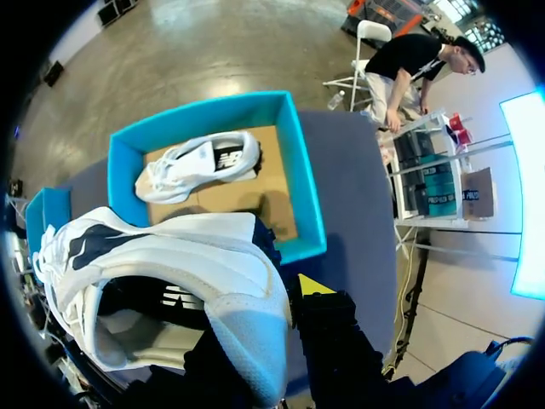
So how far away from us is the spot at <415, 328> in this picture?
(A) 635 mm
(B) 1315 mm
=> B
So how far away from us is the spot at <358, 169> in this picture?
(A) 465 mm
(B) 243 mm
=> A
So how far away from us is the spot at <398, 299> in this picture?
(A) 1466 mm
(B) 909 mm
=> A
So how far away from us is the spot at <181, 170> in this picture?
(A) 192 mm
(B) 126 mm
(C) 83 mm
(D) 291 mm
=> D
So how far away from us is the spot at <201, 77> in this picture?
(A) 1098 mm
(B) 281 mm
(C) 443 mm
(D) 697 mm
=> A
